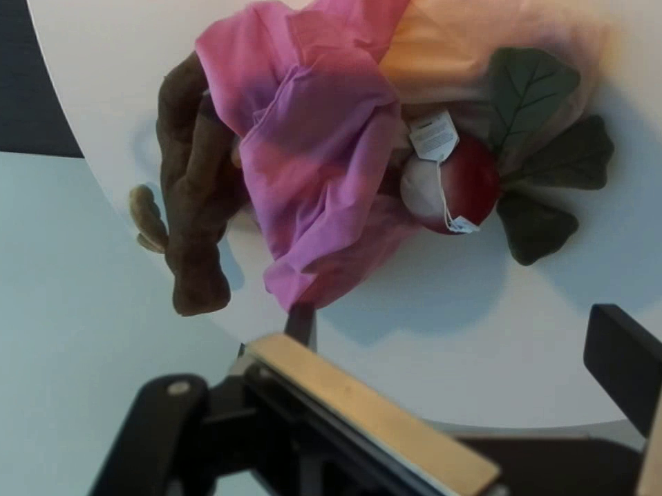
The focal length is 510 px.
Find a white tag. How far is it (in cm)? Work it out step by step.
Pixel: (434, 135)
Edge pixels: (414, 147), (456, 130)
Span in the image = √((456 - 414)² + (147 - 130)²) = 45 px
Real span ≈ 3.4 cm
Depth = focal length × real span / span in the image = 510 × 3.4 / 45 = 38.5 cm
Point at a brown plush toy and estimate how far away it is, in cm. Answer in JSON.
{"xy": [200, 175], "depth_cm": 37.6}
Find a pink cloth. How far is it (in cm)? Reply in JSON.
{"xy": [305, 99], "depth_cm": 31.7}
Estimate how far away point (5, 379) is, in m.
0.870
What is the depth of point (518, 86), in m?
0.376
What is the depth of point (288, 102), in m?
0.316
